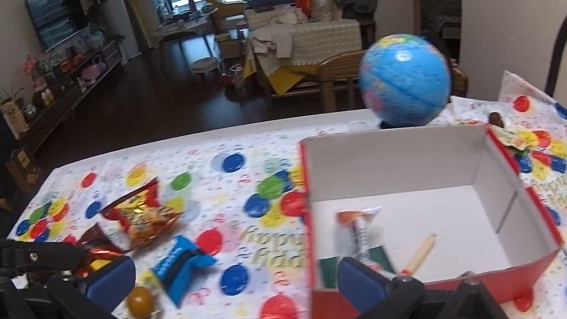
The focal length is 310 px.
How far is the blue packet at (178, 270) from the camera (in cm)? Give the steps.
Physical size ≈ 6.9 cm
Opposite edges: (163, 289), (198, 247)
Size in the image = sqrt((198 - 163)^2 + (289 - 247)^2) = 55 px
Distance = focal length * physical size / size in the image = 310 * 6.9 / 55 = 38.9 cm
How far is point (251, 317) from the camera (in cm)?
33.3
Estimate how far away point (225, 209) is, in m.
0.475
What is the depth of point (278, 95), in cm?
203.9
